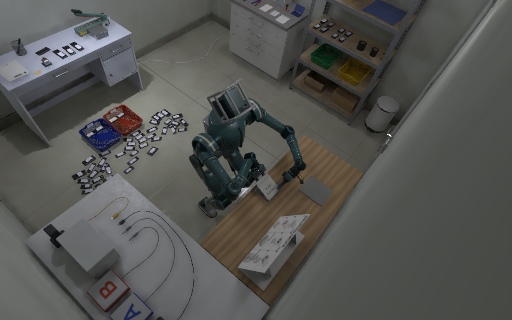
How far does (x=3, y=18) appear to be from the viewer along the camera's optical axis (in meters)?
2.509

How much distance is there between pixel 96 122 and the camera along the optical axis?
3210 millimetres

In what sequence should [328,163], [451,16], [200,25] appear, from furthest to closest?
[200,25], [451,16], [328,163]

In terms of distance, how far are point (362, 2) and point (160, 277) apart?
286.4cm

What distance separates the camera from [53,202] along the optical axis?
2.660m

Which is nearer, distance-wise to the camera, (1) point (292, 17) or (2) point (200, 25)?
(1) point (292, 17)

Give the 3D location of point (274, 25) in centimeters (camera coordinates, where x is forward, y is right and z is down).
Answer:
(332.5, 20.2, -146.8)

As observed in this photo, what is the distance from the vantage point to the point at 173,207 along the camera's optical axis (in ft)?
9.071

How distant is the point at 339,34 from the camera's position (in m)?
3.179

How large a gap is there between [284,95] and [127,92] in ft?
6.090

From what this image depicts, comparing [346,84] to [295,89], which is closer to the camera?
[346,84]

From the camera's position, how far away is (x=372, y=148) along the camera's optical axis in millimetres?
3460

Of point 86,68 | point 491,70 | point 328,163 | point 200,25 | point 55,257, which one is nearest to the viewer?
point 491,70

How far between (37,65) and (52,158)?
2.831ft

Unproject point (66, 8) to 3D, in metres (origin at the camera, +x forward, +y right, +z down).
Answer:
(2.852, -1.774, -1.418)

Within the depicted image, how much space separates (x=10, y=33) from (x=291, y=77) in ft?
9.092

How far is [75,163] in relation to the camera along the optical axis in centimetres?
290.4

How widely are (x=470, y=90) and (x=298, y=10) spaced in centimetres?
338.4

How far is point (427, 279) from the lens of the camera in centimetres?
15.0

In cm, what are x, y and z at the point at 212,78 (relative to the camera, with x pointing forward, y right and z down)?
(381.4, -54.5, -102.0)

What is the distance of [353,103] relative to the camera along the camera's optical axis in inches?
137.24

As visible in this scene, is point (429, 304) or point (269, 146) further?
point (269, 146)

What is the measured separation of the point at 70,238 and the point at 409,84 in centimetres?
335.5
